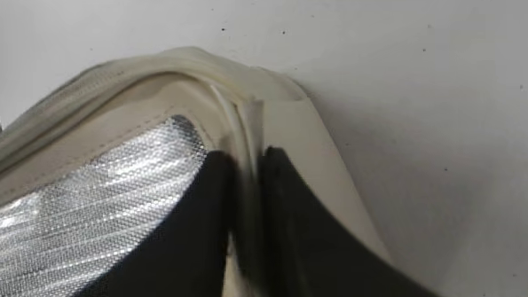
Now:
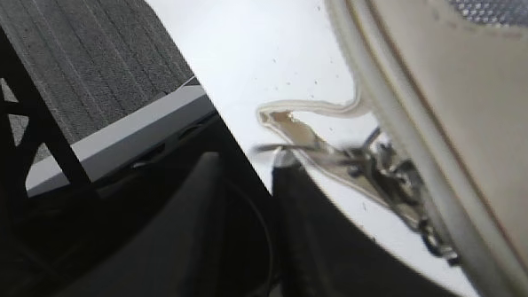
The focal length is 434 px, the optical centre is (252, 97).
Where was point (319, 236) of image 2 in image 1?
on the gripper
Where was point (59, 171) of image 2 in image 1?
out of view
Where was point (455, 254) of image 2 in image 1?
out of view
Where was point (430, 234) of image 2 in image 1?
out of view
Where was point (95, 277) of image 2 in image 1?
on the gripper
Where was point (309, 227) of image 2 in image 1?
on the gripper
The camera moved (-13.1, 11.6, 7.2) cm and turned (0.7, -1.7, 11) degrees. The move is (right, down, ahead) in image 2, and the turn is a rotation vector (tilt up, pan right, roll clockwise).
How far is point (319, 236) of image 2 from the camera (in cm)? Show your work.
Match in image 1: it moves with the camera, so can't triangulate
Estimated depth ≈ 7.9 cm
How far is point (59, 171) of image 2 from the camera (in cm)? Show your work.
Match in image 1: out of view, so can't triangulate
Estimated depth ≈ 49.6 cm
